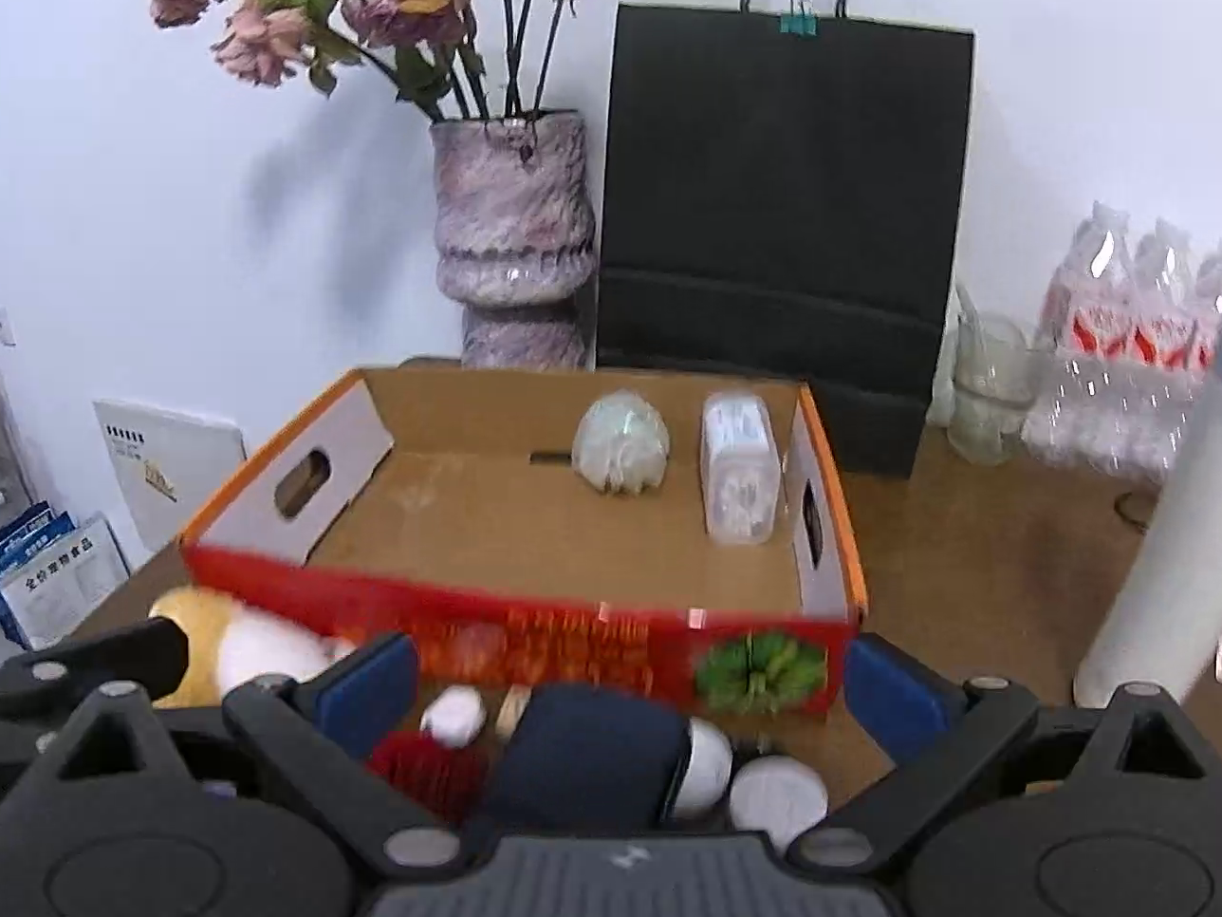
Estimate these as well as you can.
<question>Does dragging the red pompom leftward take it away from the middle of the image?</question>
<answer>yes</answer>
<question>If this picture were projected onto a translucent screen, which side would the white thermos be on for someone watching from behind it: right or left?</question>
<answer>left</answer>
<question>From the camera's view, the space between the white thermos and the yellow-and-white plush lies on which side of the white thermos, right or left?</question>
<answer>left</answer>
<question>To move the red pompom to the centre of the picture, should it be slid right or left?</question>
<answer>right</answer>
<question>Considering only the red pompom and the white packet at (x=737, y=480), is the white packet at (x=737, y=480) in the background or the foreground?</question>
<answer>the background</answer>
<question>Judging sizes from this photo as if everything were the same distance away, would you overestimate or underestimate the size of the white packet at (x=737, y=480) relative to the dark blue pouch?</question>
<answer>underestimate</answer>
